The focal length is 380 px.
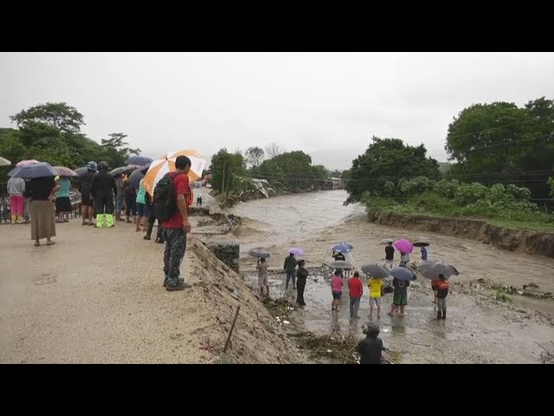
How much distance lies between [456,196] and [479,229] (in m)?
5.83

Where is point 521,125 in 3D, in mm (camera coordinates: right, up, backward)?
(22494, 7604, -34594)

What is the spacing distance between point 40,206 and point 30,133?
946 inches

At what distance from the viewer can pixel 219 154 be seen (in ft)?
157

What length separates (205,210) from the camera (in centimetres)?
2939

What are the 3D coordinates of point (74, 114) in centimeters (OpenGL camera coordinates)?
(-2397, 1099, -4441)

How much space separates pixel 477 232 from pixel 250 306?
21.4m

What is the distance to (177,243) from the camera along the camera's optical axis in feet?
17.4

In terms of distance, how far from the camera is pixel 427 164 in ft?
120

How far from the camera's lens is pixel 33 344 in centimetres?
397

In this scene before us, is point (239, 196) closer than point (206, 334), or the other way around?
point (206, 334)

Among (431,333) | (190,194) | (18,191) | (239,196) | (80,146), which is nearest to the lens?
(190,194)

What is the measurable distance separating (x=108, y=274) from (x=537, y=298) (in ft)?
42.3

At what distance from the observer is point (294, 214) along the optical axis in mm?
43281

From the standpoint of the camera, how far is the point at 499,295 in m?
12.0

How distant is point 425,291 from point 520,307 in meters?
2.67

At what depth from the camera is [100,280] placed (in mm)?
5996

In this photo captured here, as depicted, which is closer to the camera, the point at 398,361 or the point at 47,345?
the point at 47,345

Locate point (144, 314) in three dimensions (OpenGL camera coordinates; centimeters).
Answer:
(-166, -134, -474)

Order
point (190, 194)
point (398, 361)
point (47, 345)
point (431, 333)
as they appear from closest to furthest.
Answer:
point (47, 345), point (190, 194), point (398, 361), point (431, 333)

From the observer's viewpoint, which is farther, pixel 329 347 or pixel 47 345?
pixel 329 347

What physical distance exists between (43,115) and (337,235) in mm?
36236

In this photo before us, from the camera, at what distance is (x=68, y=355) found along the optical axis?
12.3 ft
